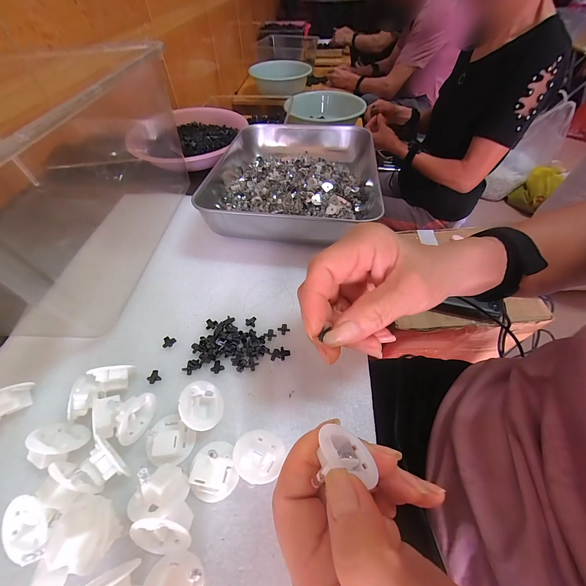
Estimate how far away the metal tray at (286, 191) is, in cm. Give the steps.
Opposite edges: (191, 199), (383, 206)
Real size ≈ 25.4 cm
Size in pixels = √((383 − 191)² + (206 − 199)²) = 192 px
Focal length ≈ 260 px
Distance = focal length × real size / size in pixels = 260 × 25.4 / 192 = 34.4 cm
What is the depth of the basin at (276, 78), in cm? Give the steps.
Opposite edges: (248, 70), (312, 72)
Real size ≈ 33.2 cm
Size in pixels = √((312 − 248)² + (72 − 70)²) = 64 px
Distance = focal length × real size / size in pixels = 260 × 33.2 / 64 = 134.9 cm
